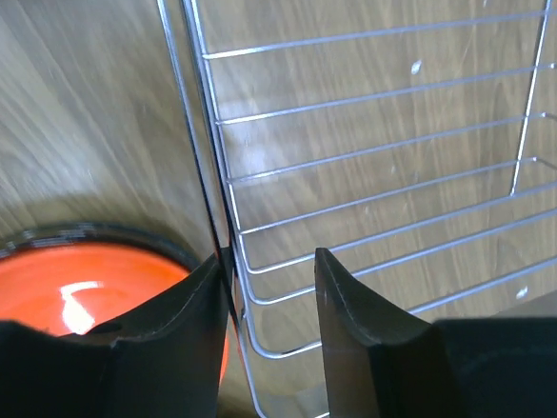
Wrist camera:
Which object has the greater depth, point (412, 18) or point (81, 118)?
Point (412, 18), by depth.
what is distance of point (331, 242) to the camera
It's about 26.0 cm away.
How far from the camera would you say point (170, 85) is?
Depth: 18.7 cm.
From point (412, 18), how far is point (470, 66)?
It comes to 5.6 cm.
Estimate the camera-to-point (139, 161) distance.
About 19.8 cm from the camera.
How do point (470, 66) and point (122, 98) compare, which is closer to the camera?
I'd say point (122, 98).
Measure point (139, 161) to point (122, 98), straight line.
Estimated: 3.3 cm.
